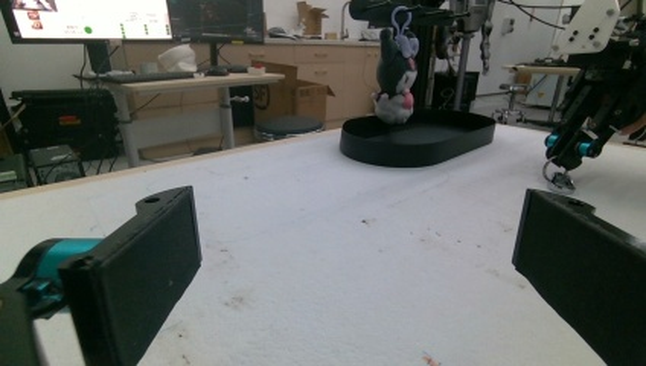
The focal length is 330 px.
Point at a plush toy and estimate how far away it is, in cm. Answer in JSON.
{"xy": [399, 44], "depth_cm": 49.1}
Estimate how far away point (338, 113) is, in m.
3.091
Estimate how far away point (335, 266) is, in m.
0.224
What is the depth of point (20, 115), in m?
2.051
